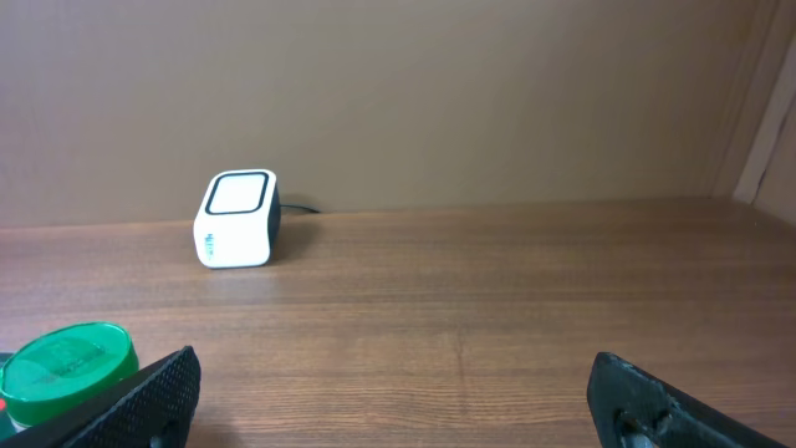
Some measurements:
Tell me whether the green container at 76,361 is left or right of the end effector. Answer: Left.
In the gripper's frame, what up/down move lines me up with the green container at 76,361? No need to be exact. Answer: Down by 11 centimeters.
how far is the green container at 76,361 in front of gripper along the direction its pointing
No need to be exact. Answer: 12 centimeters.
